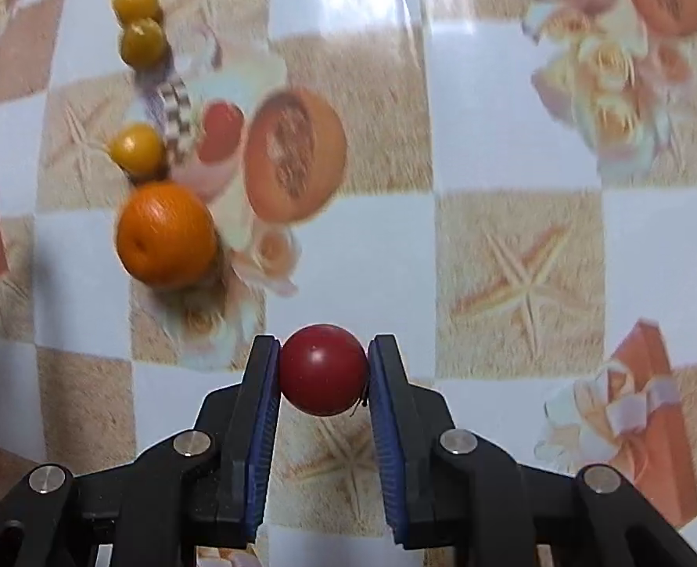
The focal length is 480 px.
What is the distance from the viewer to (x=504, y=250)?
0.162 metres

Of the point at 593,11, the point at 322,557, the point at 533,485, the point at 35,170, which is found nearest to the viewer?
the point at 533,485

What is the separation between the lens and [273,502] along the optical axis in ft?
0.590

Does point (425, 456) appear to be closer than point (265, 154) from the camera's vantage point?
Yes

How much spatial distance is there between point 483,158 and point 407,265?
1.84 inches

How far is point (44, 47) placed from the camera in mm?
202

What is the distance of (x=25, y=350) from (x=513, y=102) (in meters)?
0.253

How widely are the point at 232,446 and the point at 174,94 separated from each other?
0.164m

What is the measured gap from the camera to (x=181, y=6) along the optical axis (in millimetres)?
184

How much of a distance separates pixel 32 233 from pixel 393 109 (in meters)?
0.183

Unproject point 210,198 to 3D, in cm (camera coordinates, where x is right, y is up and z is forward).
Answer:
(-5.5, 3.3, 18.3)

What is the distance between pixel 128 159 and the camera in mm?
171

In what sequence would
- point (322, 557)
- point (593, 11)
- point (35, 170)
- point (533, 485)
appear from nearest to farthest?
point (533, 485) < point (593, 11) < point (322, 557) < point (35, 170)

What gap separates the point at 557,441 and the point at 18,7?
36.1cm

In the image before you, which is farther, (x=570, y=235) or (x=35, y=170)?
(x=35, y=170)

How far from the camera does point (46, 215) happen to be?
0.201 meters

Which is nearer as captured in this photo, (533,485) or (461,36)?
(533,485)

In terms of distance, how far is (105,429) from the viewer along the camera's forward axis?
0.646 feet

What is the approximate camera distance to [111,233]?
0.193m

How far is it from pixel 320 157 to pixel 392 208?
0.109 ft

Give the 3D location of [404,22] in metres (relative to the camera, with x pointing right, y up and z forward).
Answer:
(0.023, 0.099, 0.165)

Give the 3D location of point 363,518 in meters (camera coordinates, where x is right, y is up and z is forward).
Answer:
(0.007, -0.092, 0.173)

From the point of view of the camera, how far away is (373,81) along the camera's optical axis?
0.553ft
